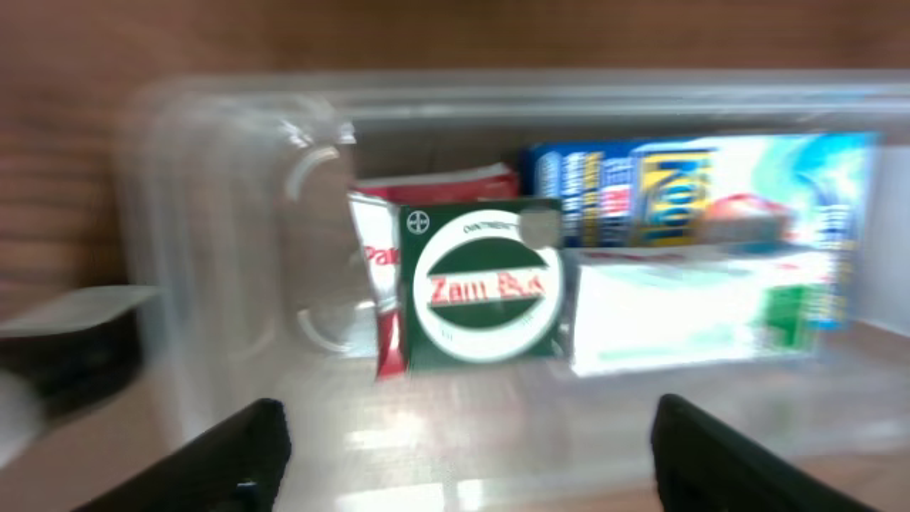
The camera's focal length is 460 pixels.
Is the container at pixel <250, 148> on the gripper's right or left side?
left

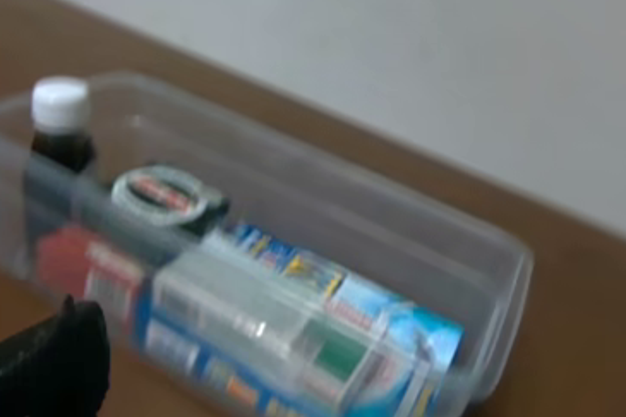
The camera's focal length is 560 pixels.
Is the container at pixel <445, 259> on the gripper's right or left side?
right

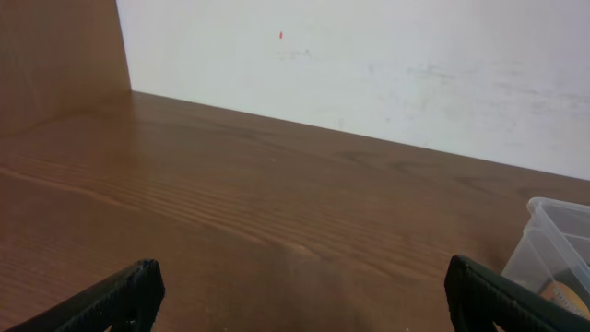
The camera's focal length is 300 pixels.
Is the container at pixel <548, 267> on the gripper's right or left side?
right

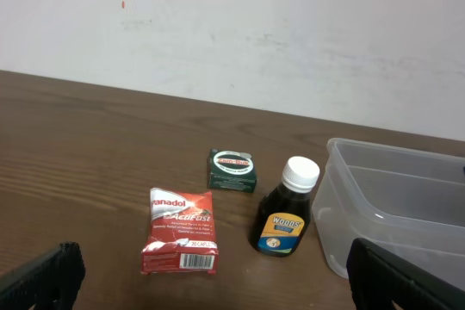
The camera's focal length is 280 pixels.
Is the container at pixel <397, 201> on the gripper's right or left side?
right

